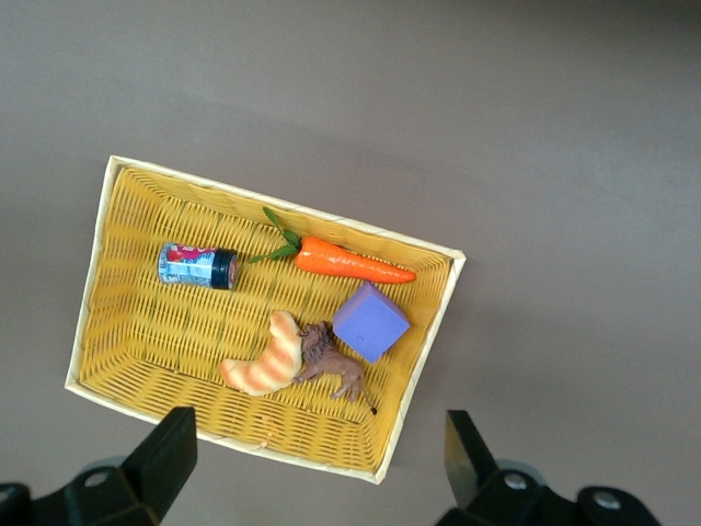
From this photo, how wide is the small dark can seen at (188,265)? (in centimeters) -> 4.0
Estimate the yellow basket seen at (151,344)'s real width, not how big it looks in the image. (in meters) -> 0.378
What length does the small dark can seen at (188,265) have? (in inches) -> 3.3
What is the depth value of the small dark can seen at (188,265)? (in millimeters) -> 465
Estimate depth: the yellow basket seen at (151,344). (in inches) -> 20.9
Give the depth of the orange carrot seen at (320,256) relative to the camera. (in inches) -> 18.9
